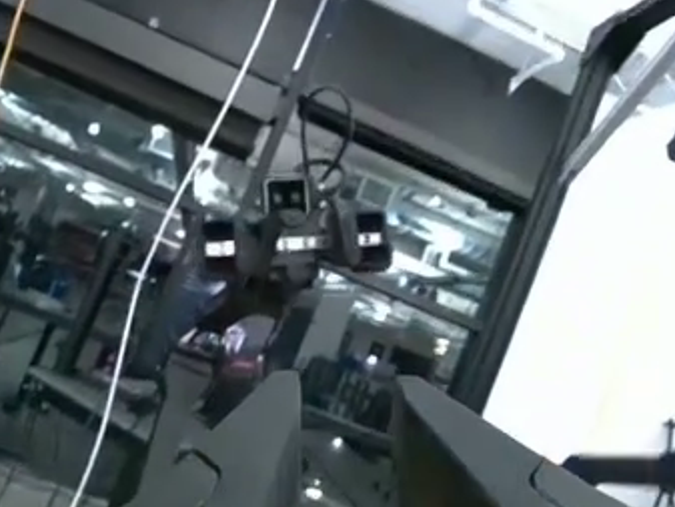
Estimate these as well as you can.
Input: Pixel (523, 143) is how far from the camera in metres?
Output: 3.68
Input: What's the camera's distance to pixel (447, 339) in metres?
Output: 3.81
Input: Range to pixel (291, 21) in metres?
Output: 3.40
Input: Find the depth of pixel (417, 415). (in metres)
Output: 0.09
